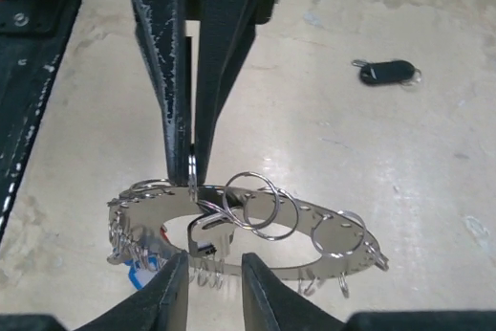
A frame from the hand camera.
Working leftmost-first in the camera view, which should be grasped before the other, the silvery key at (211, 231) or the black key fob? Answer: The silvery key.
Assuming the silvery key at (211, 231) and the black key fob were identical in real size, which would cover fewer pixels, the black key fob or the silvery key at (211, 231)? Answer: The black key fob.
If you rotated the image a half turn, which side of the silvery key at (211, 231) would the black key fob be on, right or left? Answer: Left.
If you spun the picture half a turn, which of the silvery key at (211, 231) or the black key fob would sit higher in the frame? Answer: The silvery key.
